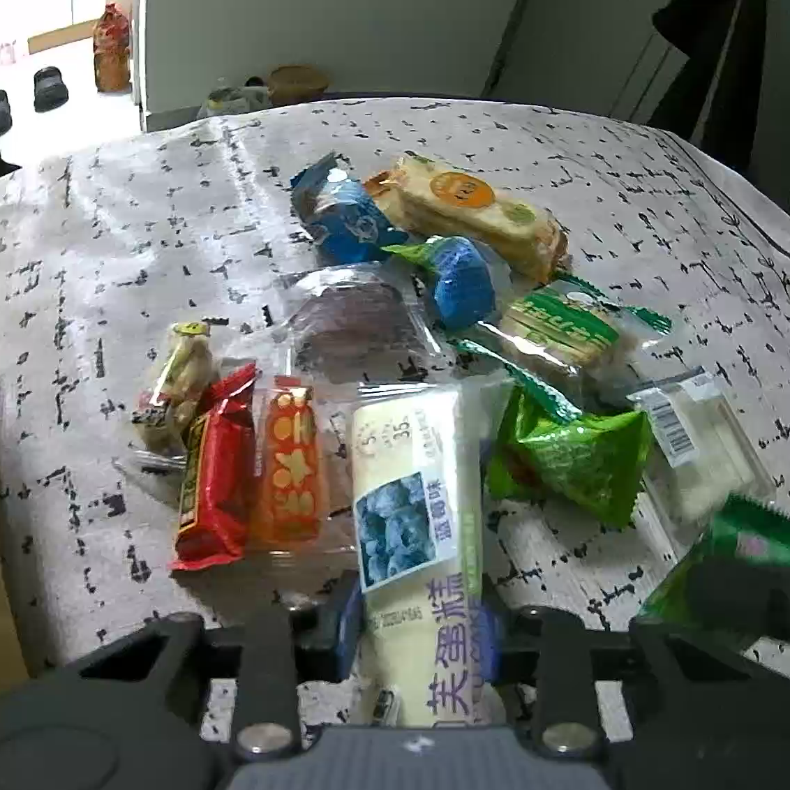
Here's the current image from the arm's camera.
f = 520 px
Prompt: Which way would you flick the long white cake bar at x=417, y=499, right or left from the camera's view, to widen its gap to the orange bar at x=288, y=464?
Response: Right

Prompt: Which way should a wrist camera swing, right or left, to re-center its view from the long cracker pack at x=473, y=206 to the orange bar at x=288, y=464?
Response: Left

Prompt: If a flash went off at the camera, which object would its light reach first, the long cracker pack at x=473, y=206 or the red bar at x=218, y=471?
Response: The red bar

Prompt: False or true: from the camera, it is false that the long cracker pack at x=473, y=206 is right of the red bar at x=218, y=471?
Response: False

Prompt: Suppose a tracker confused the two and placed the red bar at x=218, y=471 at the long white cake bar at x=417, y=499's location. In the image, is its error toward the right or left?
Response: Right

